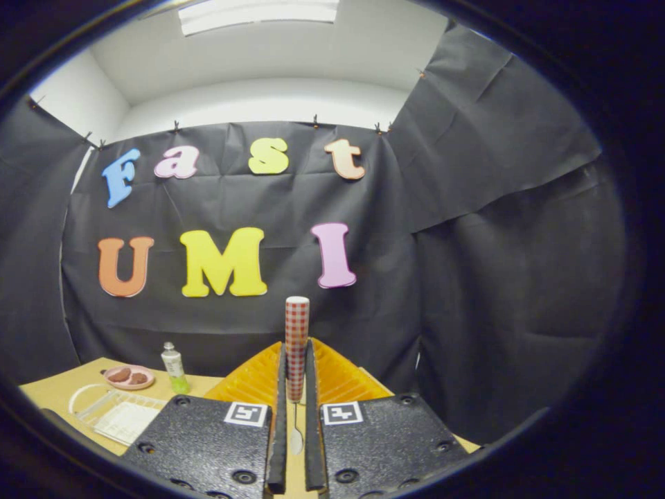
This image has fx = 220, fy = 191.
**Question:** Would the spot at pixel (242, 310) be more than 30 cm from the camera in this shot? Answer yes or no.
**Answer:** yes

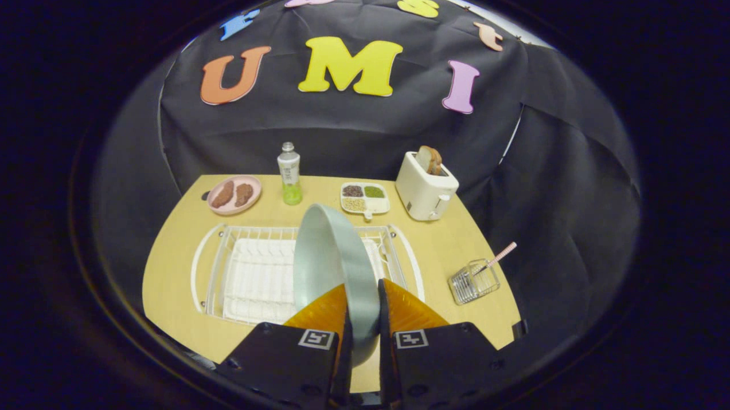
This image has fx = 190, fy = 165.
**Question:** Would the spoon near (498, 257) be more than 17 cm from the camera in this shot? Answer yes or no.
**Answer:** yes

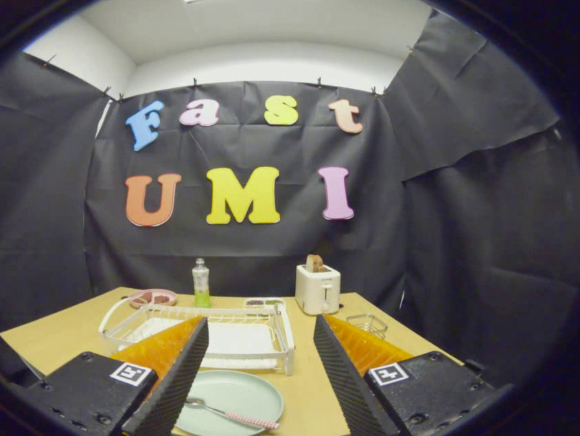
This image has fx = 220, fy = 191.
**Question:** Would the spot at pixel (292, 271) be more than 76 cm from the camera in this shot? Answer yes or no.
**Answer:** yes

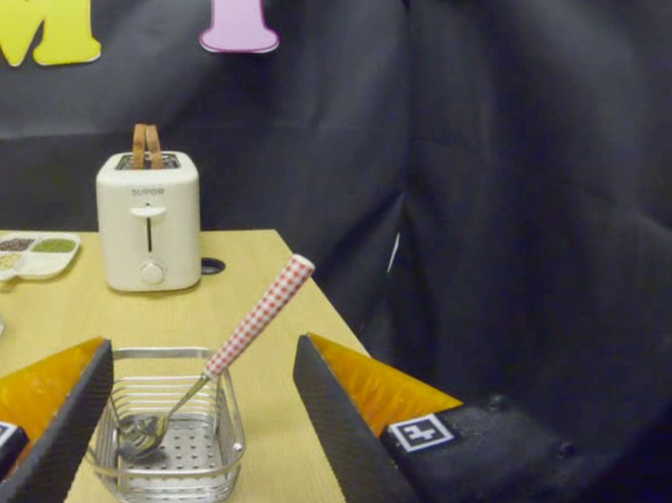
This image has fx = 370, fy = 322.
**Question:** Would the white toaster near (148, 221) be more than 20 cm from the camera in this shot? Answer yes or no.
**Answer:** yes

